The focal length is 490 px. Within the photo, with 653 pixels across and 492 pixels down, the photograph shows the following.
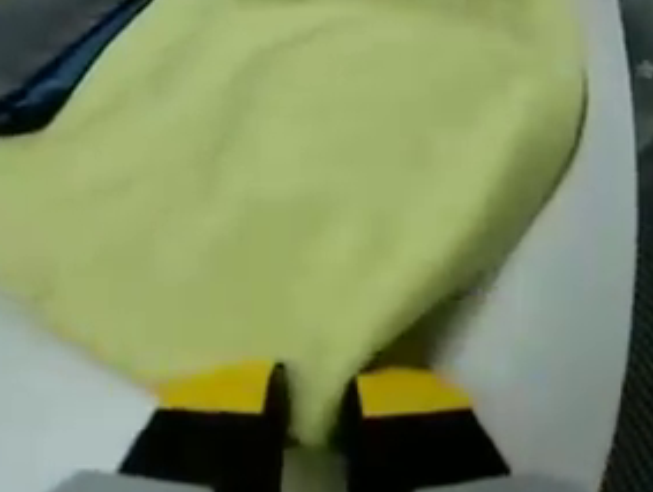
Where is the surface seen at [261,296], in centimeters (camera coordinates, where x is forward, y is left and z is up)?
(14.0, 1.8, -1.5)

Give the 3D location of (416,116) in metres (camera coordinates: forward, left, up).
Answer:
(0.174, -0.034, 0.047)

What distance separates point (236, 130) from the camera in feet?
0.570

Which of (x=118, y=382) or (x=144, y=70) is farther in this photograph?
(x=144, y=70)

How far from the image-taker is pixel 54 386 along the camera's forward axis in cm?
12.9

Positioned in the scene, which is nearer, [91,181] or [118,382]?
[118,382]

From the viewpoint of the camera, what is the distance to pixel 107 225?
0.502 ft

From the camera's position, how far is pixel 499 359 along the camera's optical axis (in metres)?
0.133

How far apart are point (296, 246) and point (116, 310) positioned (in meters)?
0.059

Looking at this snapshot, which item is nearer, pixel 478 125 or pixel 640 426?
pixel 640 426

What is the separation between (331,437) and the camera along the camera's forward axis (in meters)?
0.116

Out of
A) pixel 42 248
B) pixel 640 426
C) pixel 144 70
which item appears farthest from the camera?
pixel 144 70

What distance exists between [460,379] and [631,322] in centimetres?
6.5

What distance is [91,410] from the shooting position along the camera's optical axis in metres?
0.126

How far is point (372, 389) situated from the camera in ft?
0.349

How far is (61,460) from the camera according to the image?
11.8cm

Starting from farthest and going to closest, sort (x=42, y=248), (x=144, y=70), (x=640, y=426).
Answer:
1. (x=144, y=70)
2. (x=42, y=248)
3. (x=640, y=426)

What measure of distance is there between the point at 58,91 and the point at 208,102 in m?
0.074

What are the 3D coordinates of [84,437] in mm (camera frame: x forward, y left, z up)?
(122, 69, -59)

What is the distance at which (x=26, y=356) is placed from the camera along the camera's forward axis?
5.23 inches

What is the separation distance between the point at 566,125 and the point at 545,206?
4.0 cm

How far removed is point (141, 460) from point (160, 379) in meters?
0.053

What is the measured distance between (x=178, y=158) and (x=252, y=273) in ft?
0.183
